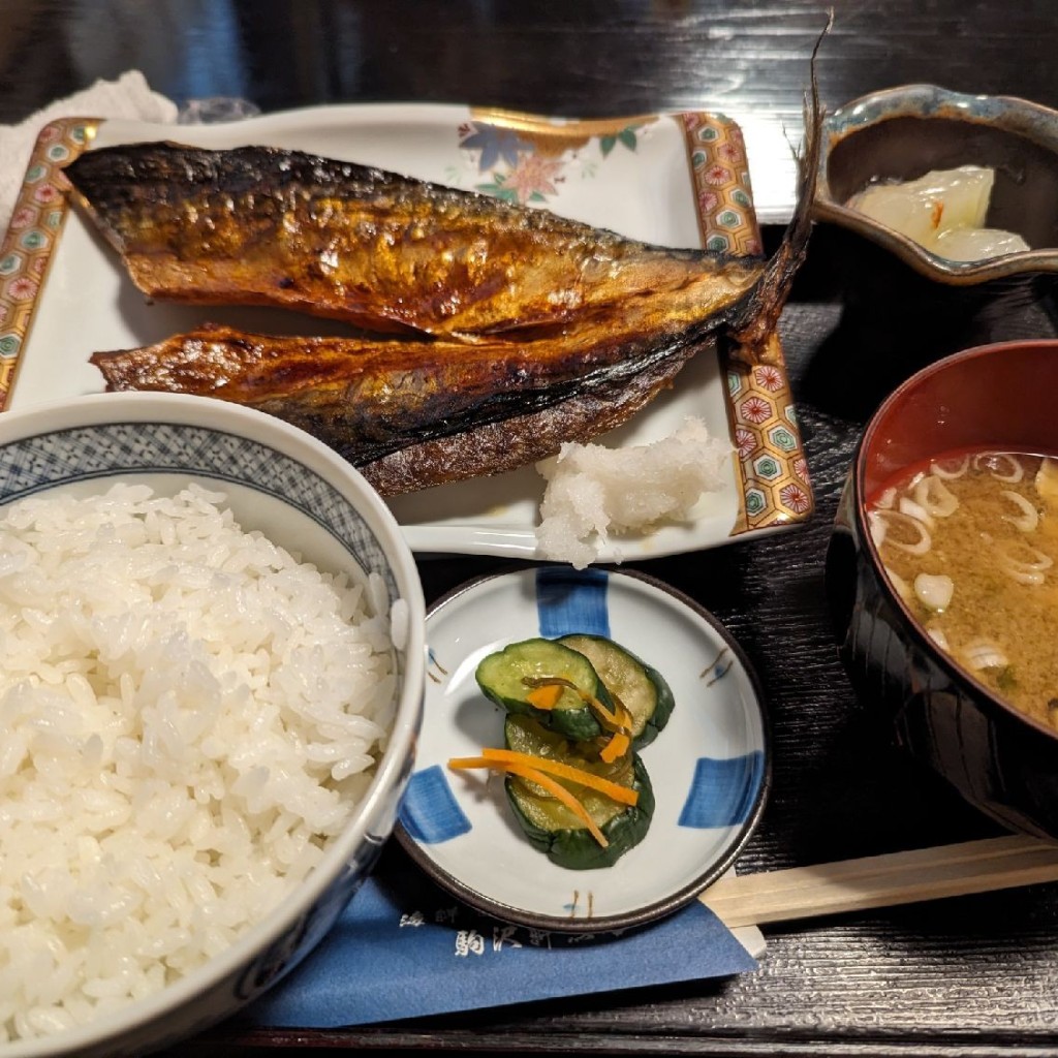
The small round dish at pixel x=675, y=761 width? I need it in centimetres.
about 10.0 centimetres
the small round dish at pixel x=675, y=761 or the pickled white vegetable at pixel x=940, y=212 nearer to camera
the small round dish
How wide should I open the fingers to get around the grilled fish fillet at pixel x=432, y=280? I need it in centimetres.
about 9.7 centimetres
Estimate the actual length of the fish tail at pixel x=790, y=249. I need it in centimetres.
about 10.9 centimetres
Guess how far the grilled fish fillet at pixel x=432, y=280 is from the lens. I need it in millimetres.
about 423 millimetres
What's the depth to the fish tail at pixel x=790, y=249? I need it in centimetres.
about 40.5 centimetres
